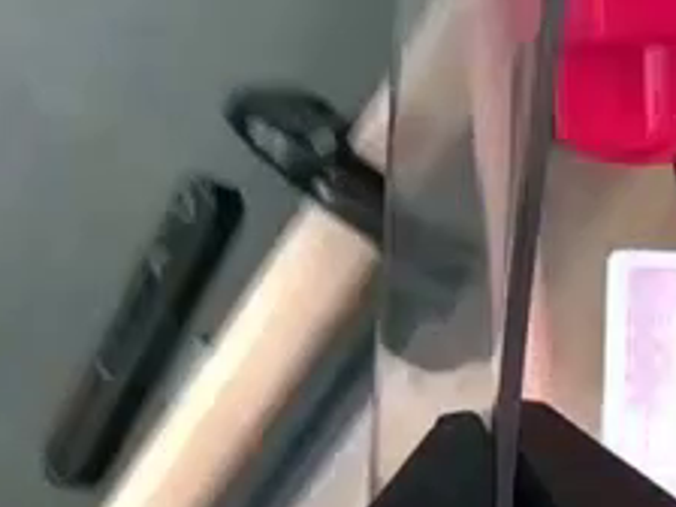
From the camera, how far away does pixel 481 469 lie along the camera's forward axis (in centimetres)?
8.4

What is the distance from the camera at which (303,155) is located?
245 mm

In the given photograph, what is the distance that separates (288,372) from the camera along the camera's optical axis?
0.270 m

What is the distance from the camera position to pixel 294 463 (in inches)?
10.84

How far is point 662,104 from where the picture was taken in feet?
0.479

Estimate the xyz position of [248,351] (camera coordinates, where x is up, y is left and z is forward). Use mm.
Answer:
(-27, 24, 272)

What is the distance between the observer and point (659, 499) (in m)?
0.076

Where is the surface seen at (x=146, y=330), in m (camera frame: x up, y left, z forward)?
(-0.027, 0.066, 0.348)

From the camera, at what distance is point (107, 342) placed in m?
0.357

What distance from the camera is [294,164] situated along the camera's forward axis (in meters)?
0.246

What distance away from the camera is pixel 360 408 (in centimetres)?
27.9

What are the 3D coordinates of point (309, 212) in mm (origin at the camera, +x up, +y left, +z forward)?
(11, 7, 266)
